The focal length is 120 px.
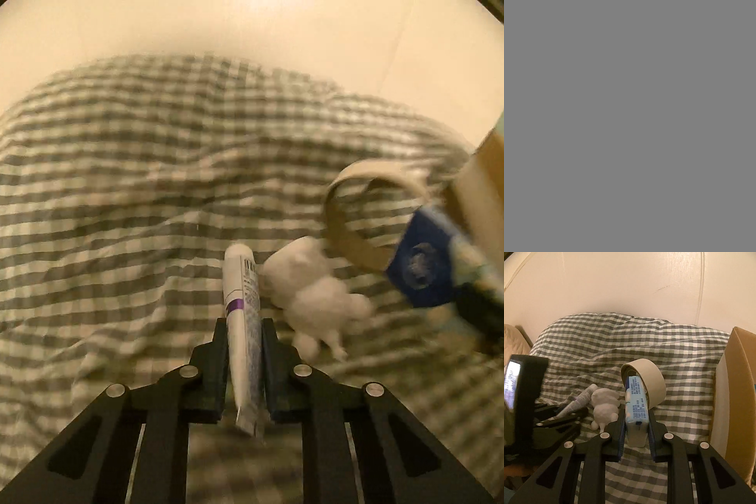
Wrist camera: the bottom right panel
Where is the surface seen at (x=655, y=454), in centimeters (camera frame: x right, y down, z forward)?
(1.6, 4.9, 6.3)

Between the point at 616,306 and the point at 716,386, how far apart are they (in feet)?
1.020

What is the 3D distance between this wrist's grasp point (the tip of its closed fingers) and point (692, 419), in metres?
0.095

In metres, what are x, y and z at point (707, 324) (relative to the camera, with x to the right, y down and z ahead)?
(0.209, -0.148, 0.247)

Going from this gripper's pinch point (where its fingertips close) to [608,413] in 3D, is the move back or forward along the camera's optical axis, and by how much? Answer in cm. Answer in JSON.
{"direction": "forward", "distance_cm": 4.9}

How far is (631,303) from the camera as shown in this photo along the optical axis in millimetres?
277

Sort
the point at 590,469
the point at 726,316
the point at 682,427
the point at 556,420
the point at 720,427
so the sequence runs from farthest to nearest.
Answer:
the point at 726,316
the point at 682,427
the point at 556,420
the point at 720,427
the point at 590,469

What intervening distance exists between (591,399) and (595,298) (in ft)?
0.935

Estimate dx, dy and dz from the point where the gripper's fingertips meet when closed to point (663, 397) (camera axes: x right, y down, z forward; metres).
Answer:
(0.044, -0.010, 0.043)

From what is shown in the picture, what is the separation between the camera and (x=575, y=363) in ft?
0.832

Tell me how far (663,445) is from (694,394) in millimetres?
140

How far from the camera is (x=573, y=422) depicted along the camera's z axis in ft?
0.454

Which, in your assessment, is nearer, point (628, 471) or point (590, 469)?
point (590, 469)

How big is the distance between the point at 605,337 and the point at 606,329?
2.3cm

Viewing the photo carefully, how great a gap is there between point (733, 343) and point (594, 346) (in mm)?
278

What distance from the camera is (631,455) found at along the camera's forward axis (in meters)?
0.137

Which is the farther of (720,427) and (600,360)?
(600,360)

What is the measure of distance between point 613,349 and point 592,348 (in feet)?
0.206

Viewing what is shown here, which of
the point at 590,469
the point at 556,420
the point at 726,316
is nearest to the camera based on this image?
the point at 590,469

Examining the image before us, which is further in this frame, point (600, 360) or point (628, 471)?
point (600, 360)

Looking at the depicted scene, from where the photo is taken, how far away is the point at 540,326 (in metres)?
0.412

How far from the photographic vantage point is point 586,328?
0.284 m

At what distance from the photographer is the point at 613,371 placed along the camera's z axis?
0.814 feet

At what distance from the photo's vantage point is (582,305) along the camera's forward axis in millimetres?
308

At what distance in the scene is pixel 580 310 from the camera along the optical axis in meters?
0.325

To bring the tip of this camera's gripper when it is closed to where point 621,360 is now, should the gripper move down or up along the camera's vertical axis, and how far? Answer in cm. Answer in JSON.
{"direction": "up", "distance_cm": 7.8}

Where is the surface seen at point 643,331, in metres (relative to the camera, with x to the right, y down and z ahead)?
(0.030, -0.108, 0.262)
